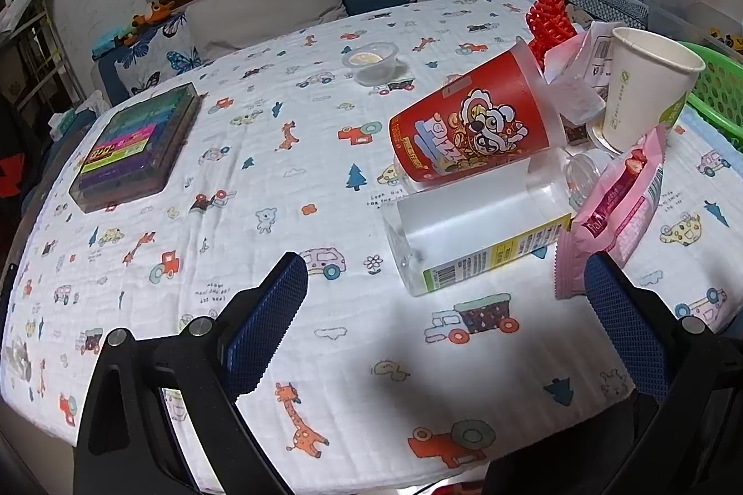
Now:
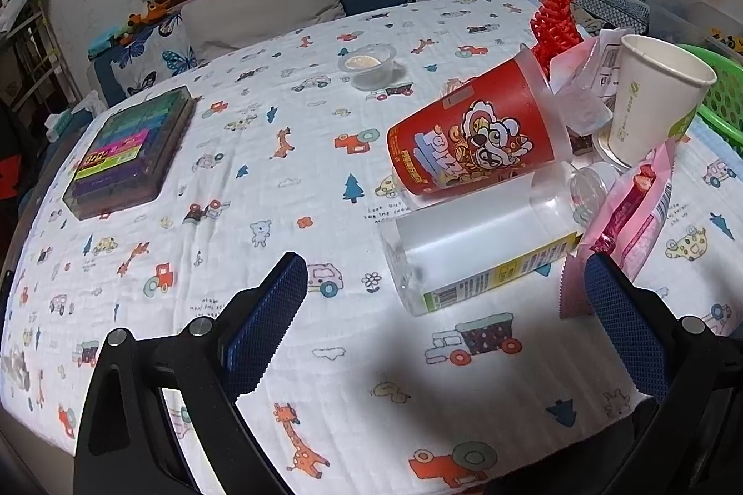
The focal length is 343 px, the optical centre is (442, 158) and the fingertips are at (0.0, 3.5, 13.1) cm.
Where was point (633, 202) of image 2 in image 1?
[625, 185]
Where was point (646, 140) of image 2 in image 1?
[638, 127]
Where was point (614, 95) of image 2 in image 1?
[607, 85]
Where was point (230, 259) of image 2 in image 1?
[236, 246]
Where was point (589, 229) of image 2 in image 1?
[581, 208]
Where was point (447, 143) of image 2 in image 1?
[446, 130]
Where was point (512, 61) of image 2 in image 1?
[507, 53]
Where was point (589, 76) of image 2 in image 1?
[582, 67]
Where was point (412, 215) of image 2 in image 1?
[412, 198]
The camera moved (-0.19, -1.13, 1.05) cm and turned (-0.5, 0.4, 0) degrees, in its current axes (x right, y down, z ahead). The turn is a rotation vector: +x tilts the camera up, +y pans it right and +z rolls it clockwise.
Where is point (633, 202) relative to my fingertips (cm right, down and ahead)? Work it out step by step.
Match in image 1: (625, 185)
Lens distortion: too large to triangulate
Depth ~ 18.1 cm
Right of the camera ~ 11.4 cm
Down from the camera ~ 2.6 cm
Offset = (right, down, depth) - fingertips = (11.4, 2.6, 18.1) - (0.0, 3.5, 13.1) = (11.4, -0.9, 5.0) cm
If I closed now, would that point be between the fingertips? no
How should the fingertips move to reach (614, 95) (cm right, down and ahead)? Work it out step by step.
Match in image 1: (607, 85)
Lens distortion: too large to triangulate
Depth ~ 21.9 cm
Right of the camera ~ 12.2 cm
Down from the camera ~ -4.5 cm
Offset = (right, down, depth) - fingertips = (12.2, -4.5, 21.9) - (0.0, 3.5, 13.1) = (12.2, -8.0, 8.8) cm
If I closed now, would that point be between the fingertips? no
